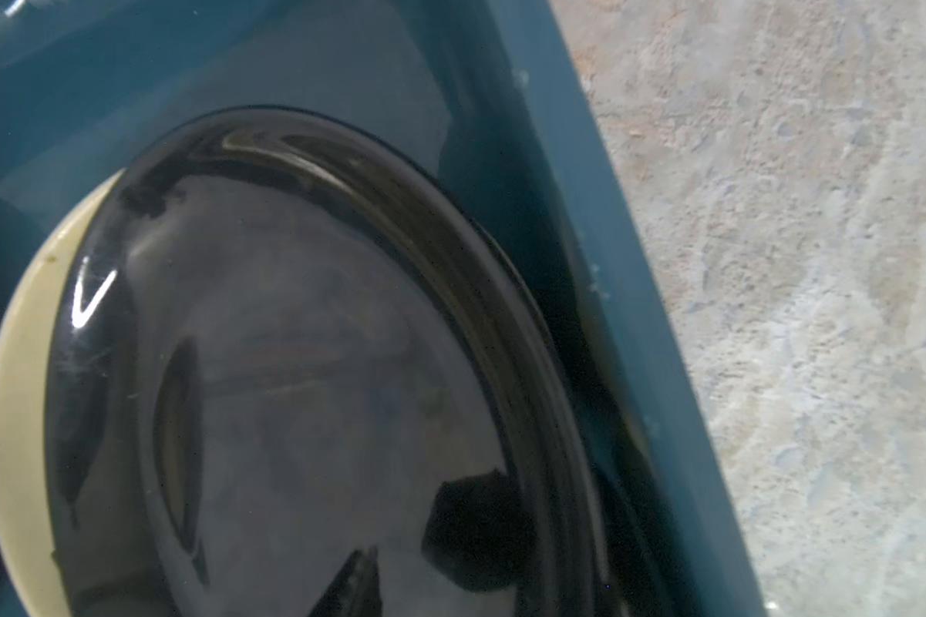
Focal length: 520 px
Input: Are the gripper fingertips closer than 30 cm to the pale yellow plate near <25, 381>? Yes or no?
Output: yes
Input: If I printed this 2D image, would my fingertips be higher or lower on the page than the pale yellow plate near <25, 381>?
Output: lower
